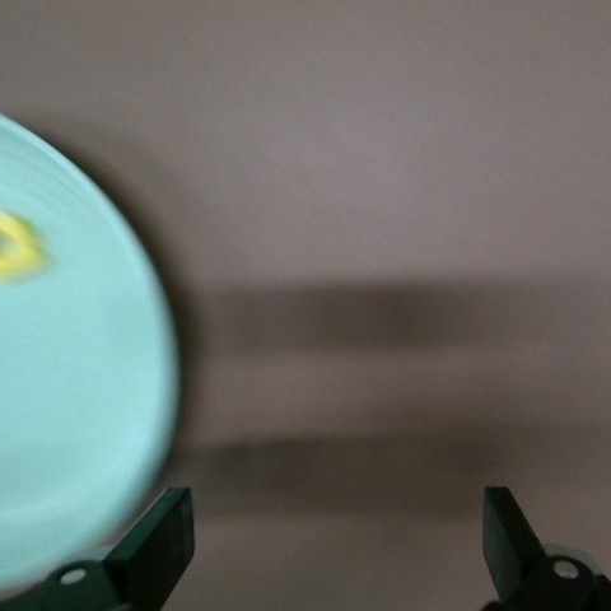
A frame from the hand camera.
**Question:** Would the gripper still be short of the blue plate at [68, 362] after advancing 2 cm in the direction it points? Yes or no?
**Answer:** Yes.

**Question:** How far to the side of the end effector does the blue plate at [68, 362] lie? Reply in plain English.
**Answer:** Laterally, the blue plate at [68, 362] lies away from the gripper tips by 11.6 cm left.

**Question:** Estimate the vertical offset, in the tool frame, from the end-effector axis to the blue plate at [68, 362]. Reply in plain English.
**Answer:** The up/down offset of the blue plate at [68, 362] from the tool axis, in the tool frame, is 3.7 cm up.

